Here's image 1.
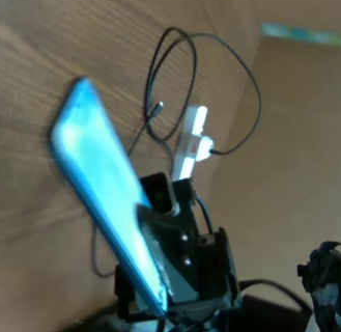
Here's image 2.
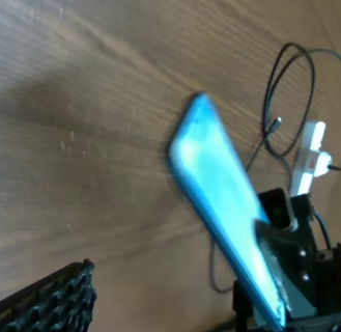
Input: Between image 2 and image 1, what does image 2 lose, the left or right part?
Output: right
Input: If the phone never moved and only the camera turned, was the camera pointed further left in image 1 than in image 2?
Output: no
